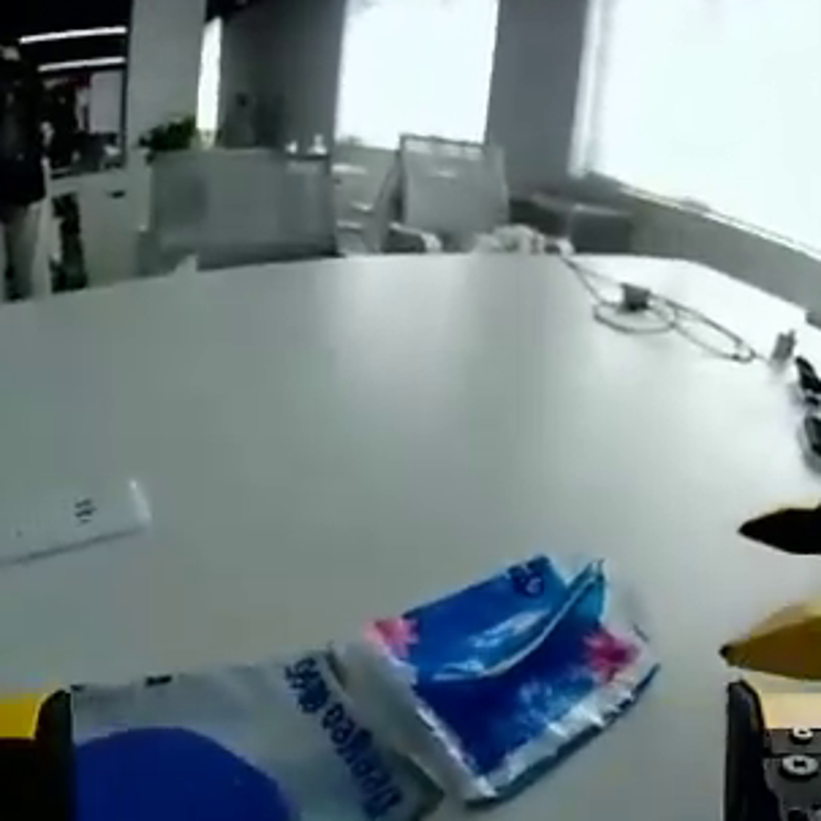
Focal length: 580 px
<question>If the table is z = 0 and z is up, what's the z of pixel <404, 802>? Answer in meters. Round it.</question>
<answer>Its height is 0.02 m.</answer>
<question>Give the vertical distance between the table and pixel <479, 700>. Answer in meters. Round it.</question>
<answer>It's 0.02 m up.</answer>
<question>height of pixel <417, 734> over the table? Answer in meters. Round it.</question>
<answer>Its height is 0.03 m.</answer>
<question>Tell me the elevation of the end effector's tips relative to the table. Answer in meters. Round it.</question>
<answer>The tips are 0.12 m up.</answer>
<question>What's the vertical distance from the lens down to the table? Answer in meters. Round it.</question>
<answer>It's 0.23 m up.</answer>
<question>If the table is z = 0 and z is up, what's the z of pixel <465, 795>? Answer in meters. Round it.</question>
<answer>It's 0.00 m up.</answer>
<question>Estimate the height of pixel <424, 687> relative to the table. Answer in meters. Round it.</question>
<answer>Its height is 0.04 m.</answer>
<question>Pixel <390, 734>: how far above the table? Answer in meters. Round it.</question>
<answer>It's 0.03 m up.</answer>
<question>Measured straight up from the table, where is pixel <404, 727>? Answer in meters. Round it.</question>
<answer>Its height is 0.03 m.</answer>
